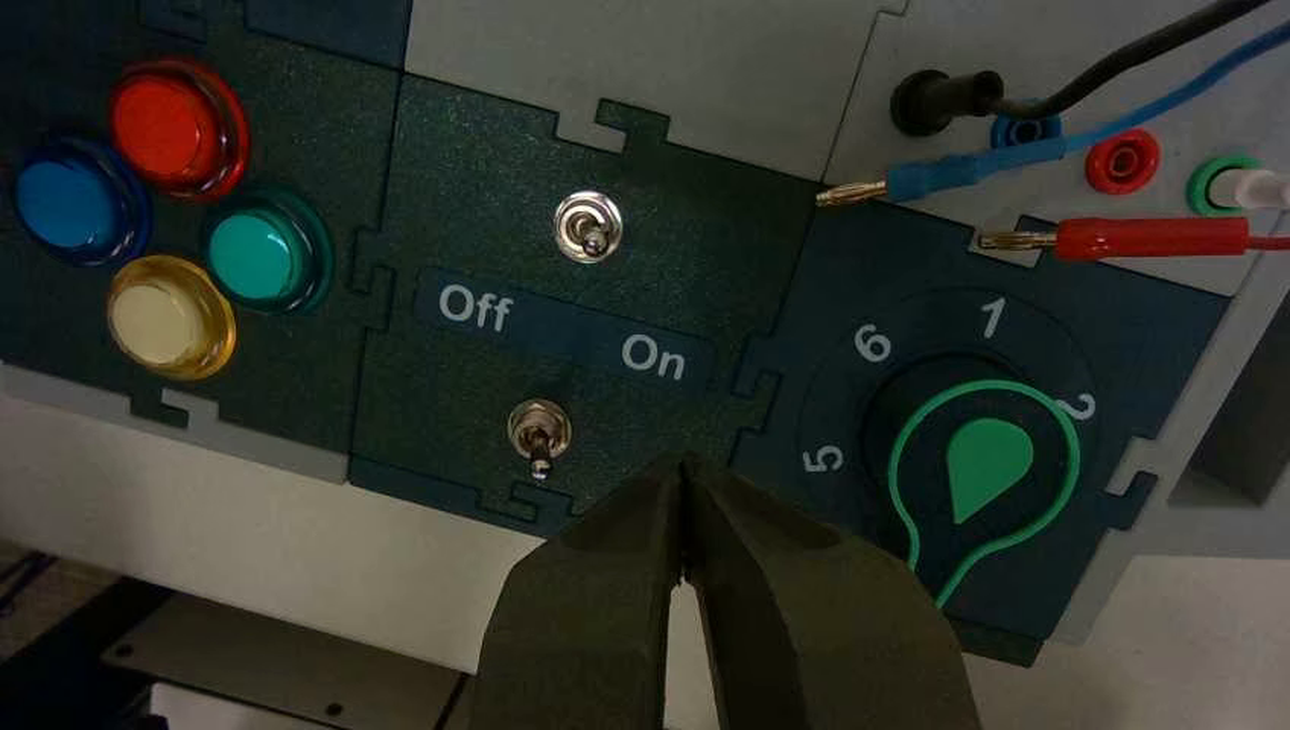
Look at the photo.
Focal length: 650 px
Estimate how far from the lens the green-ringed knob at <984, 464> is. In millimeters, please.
The distance from the camera to the green-ringed knob at <984, 464> is 141 millimeters.

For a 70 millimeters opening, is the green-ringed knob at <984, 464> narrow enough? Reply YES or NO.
YES

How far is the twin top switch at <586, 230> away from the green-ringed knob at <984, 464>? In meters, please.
distance from the twin top switch at <586, 230> to the green-ringed knob at <984, 464> is roughly 0.10 meters

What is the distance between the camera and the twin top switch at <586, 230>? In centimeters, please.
From the lens, the twin top switch at <586, 230> is about 15 centimeters away.

